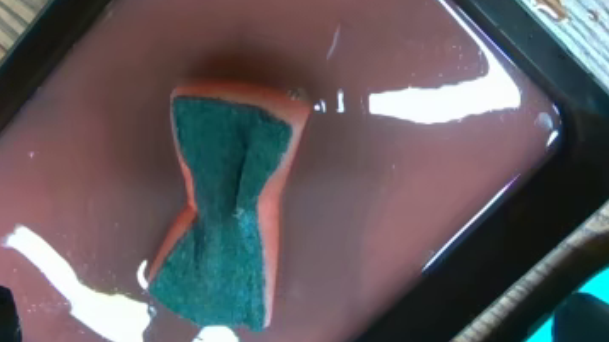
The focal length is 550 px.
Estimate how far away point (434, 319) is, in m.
0.22
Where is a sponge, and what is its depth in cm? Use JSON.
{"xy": [239, 119], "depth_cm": 19.7}
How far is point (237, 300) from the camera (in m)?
0.22
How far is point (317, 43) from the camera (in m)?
0.22
